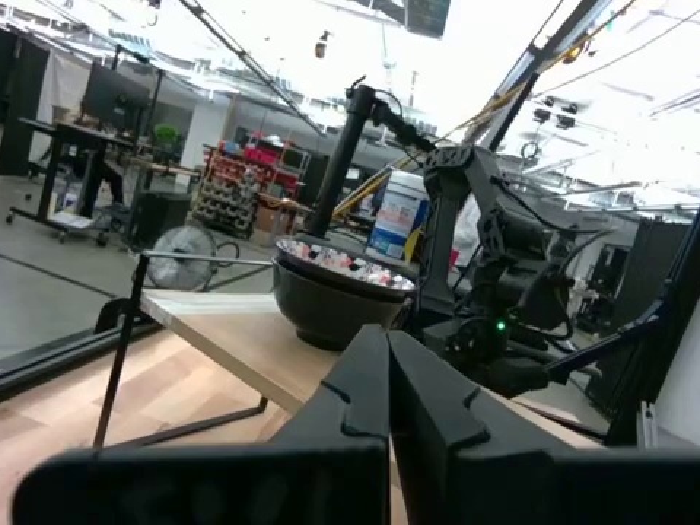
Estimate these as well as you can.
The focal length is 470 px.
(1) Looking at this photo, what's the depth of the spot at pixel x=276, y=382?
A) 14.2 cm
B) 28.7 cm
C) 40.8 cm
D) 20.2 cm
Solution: B
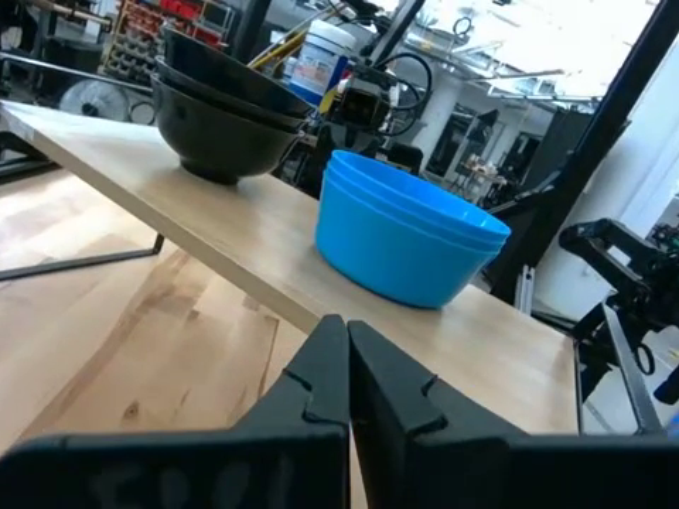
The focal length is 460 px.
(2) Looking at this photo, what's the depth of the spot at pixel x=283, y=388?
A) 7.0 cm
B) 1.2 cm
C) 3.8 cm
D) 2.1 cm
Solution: A
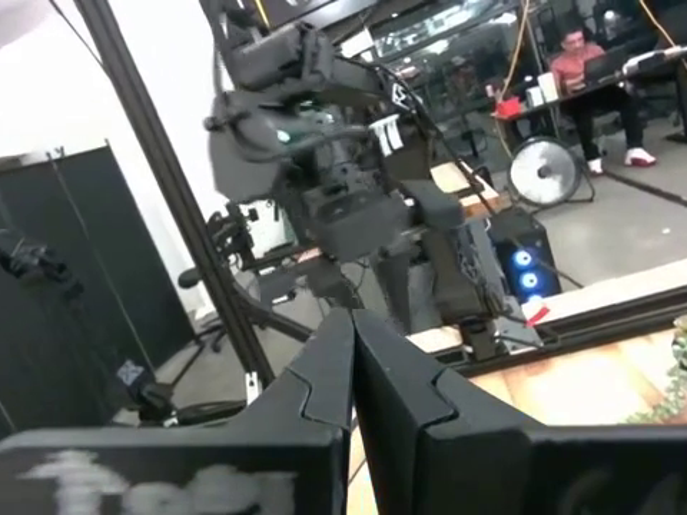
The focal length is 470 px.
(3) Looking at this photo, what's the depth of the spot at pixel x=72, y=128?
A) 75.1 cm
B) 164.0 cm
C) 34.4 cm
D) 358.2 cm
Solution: D
